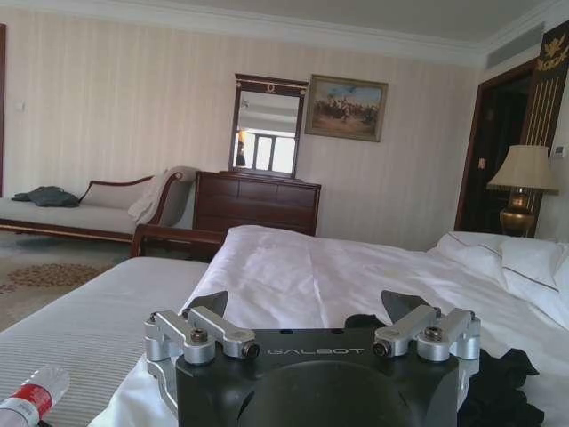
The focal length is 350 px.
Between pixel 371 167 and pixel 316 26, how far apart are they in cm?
154.5

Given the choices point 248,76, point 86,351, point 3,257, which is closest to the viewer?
point 86,351

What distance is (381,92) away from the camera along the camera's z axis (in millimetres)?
3630

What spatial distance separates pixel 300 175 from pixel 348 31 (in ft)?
5.070

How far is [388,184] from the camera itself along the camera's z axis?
12.304ft

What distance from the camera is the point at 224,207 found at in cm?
324.9

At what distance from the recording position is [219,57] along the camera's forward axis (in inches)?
140.04

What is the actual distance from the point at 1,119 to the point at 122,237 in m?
1.986

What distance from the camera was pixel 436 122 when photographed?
3.689 metres

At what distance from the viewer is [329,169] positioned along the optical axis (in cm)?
371.7

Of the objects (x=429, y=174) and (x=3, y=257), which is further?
(x=429, y=174)

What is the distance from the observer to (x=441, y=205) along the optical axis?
3.787m

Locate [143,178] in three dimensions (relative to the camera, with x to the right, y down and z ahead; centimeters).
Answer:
(-148.4, -41.9, 364.4)

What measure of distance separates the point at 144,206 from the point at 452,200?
10.264 ft

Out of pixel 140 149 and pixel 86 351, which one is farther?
pixel 140 149

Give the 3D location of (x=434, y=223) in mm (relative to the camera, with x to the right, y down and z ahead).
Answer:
(1613, 56, 3806)

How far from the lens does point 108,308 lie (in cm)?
106.6
